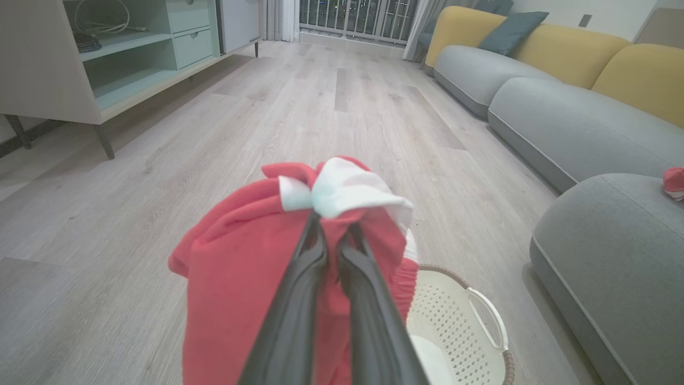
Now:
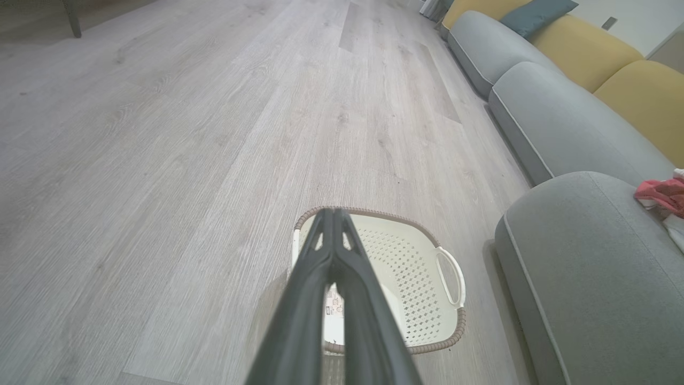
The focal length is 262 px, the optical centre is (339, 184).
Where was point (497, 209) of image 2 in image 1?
[527, 229]
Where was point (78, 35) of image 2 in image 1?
[111, 157]
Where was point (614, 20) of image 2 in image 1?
[589, 16]
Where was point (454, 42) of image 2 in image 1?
[441, 76]
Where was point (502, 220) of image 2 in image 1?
[533, 241]
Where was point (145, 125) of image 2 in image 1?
[175, 224]
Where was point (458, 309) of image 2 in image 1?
[504, 353]
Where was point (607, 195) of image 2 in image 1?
[628, 194]
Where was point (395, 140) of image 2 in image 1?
[405, 183]
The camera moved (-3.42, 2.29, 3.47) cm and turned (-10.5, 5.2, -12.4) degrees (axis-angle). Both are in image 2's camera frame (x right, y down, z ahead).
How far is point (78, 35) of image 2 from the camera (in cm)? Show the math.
Same point in image 1: (111, 157)
Lens distortion: too large to triangulate
Depth: about 76.7 cm
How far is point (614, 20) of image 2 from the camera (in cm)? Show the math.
Same point in image 1: (589, 16)
Lens distortion: too large to triangulate
Depth: about 202.0 cm
